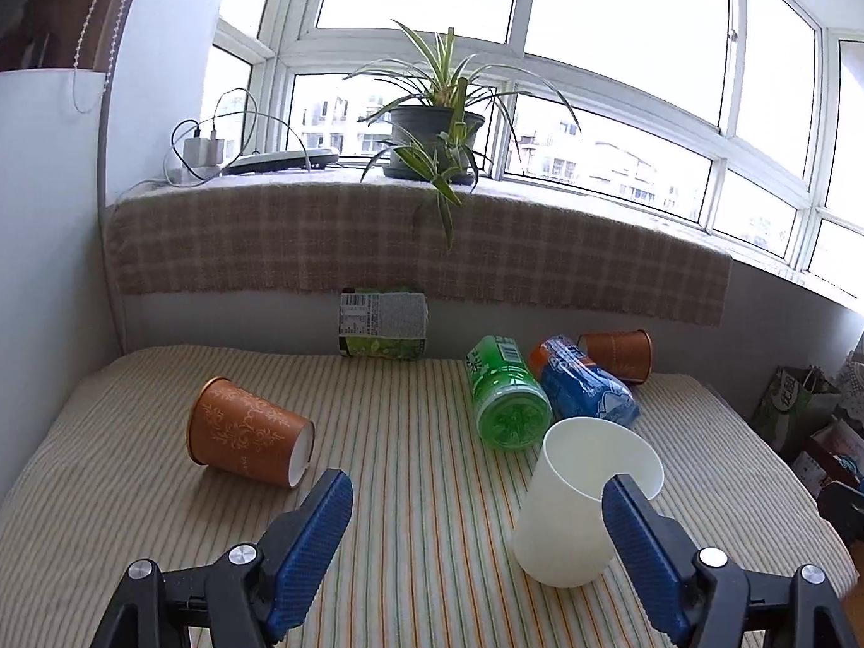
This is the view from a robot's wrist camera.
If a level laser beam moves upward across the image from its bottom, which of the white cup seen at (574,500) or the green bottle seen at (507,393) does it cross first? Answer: the white cup
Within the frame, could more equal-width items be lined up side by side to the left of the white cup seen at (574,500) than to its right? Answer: yes
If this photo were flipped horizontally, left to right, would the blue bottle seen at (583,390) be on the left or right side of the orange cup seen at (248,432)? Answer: left
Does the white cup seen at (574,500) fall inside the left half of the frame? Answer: no
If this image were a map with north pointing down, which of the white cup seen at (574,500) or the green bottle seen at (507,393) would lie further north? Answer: the white cup
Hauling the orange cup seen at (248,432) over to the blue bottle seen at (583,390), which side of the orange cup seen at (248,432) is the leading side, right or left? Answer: right
